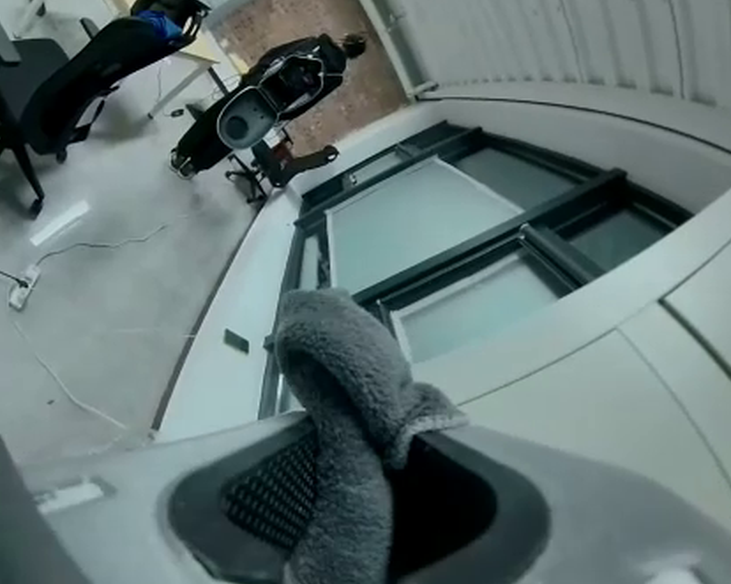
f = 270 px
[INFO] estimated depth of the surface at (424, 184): 7.3 feet
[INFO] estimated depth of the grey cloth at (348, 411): 0.3 feet
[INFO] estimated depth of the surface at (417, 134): 10.8 feet
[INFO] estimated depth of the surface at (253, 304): 5.3 feet
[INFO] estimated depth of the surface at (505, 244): 3.9 feet
